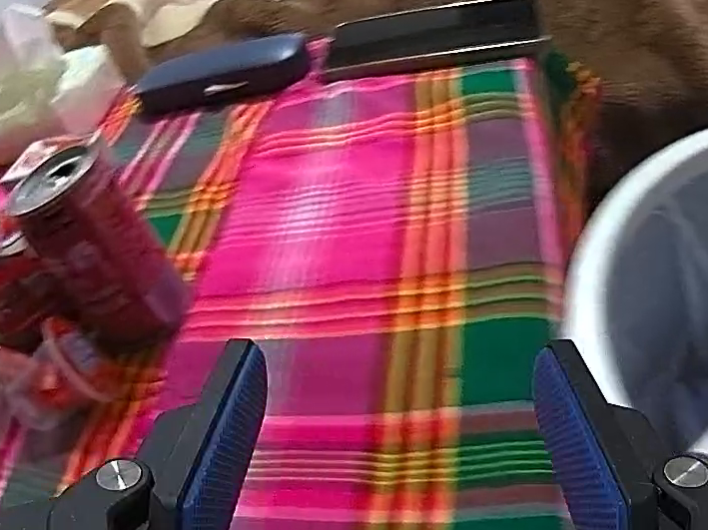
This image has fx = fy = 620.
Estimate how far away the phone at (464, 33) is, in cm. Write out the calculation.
True span ≈ 15.1 cm
Edges: (329, 51), (541, 23)
Span in the image = √((541 - 329)² + (51 - 23)²) = 214 px
Depth = focal length · true span / span in the image = 620 · 15.1 / 214 = 43.7 cm
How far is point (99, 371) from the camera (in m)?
0.239
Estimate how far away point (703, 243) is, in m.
0.282
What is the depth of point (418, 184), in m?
0.305
